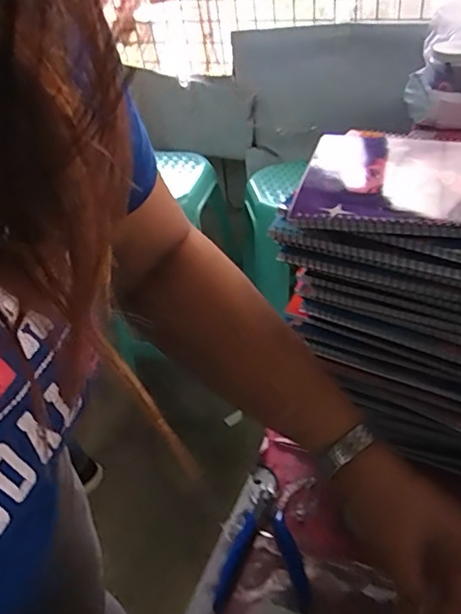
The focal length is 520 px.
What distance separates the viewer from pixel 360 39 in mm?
1273

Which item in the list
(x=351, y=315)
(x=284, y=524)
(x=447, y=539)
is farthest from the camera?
(x=284, y=524)

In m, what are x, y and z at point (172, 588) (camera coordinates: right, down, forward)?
(-0.137, 0.686, 1.264)

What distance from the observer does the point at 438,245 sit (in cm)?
36.2

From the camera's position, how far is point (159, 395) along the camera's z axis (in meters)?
1.515

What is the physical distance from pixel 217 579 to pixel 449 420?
10.01 inches

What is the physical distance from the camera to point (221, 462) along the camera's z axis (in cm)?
142.0

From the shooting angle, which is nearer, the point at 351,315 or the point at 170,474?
the point at 351,315

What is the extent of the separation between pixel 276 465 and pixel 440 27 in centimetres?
109.5

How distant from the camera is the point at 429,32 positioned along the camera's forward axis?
115.7 cm

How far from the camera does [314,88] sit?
132.1 cm

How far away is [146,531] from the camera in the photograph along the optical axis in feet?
4.409

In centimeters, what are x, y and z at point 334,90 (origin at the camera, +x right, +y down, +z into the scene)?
(26.7, -54.4, 128.7)

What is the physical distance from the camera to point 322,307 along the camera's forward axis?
460mm

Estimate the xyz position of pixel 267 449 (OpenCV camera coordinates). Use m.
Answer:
(0.042, 0.156, 0.564)

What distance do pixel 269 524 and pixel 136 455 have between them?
3.317 feet

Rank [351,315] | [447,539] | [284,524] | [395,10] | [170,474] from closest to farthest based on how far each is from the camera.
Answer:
[447,539]
[351,315]
[284,524]
[395,10]
[170,474]

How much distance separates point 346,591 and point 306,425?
0.194 m

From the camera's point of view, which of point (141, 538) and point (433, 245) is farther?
point (141, 538)

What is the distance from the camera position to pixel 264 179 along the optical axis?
1.285m

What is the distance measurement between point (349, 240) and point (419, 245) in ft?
0.175

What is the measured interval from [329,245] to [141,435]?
117.9 cm

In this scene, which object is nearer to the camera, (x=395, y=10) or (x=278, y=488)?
(x=278, y=488)
